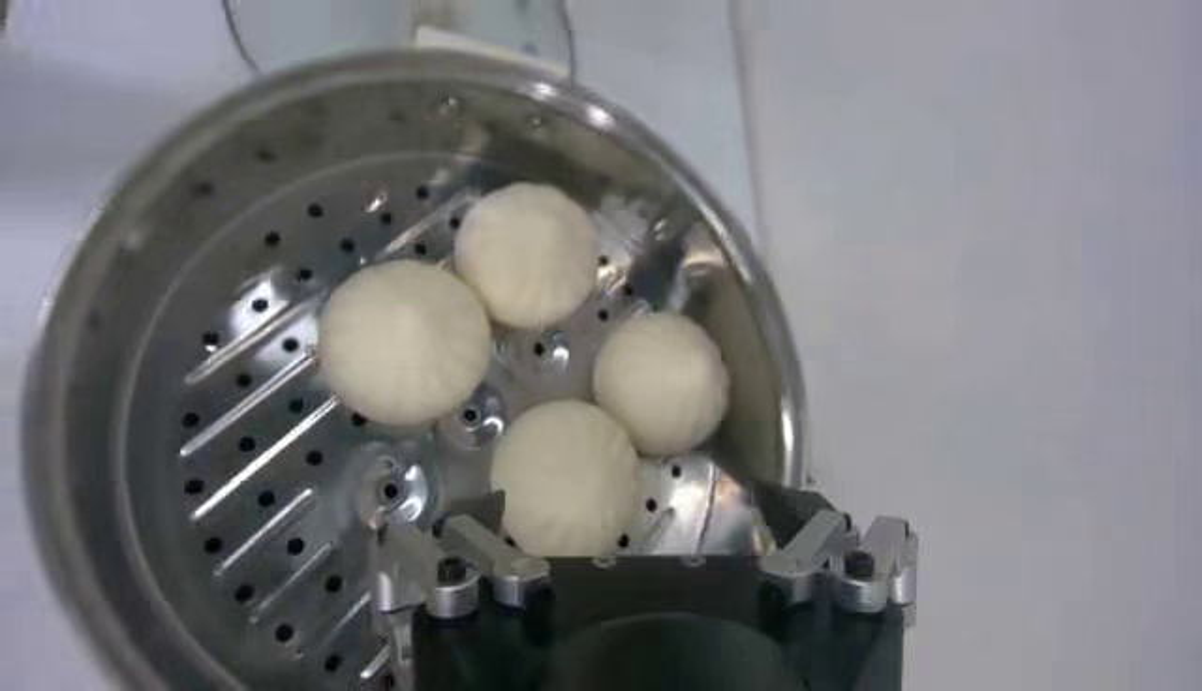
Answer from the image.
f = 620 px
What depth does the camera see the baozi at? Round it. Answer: Approximately 26 cm
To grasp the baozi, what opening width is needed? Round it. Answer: Approximately 7 cm
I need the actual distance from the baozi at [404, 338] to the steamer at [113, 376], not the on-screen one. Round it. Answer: Approximately 11 cm
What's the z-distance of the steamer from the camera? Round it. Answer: Approximately 24 cm
